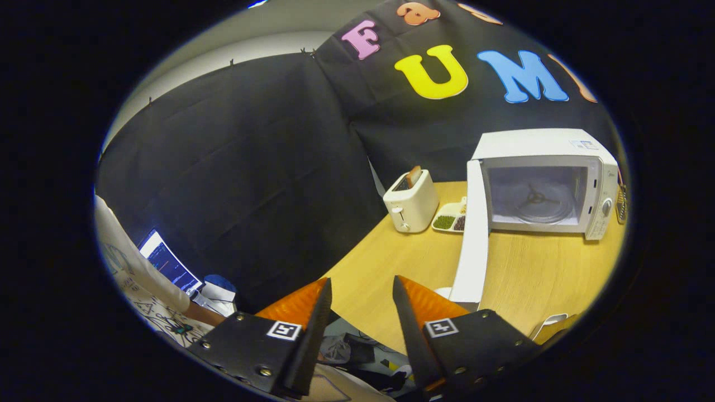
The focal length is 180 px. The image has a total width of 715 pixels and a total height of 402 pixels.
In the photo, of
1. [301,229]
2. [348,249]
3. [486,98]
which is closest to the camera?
[486,98]

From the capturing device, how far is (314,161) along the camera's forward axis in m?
0.879

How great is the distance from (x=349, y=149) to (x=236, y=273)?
0.974 metres

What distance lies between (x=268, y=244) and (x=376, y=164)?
2.663 ft

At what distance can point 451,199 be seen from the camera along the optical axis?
69.2 centimetres

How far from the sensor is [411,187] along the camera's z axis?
0.583 m

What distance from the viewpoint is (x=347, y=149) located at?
98.2 centimetres

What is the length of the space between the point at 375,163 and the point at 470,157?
1.892 ft

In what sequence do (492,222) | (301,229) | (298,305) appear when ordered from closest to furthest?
(298,305), (492,222), (301,229)

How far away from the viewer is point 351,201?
1.035 m

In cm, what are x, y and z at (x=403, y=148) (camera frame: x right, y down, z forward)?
(21.8, -36.4, 91.3)

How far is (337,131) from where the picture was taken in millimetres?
927

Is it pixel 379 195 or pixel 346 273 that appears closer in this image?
pixel 346 273

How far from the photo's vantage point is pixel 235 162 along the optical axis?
2.108ft

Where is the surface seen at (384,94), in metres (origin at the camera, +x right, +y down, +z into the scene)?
(0.111, -0.662, 0.754)

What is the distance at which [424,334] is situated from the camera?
62 mm

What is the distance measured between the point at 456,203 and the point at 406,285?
609 mm

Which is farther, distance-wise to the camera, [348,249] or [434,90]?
[348,249]

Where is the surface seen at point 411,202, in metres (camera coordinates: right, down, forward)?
(0.147, -0.021, 0.541)

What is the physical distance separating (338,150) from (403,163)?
1.196ft

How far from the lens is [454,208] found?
61.4cm

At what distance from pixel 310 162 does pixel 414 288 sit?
87.3cm

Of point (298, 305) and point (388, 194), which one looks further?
point (388, 194)
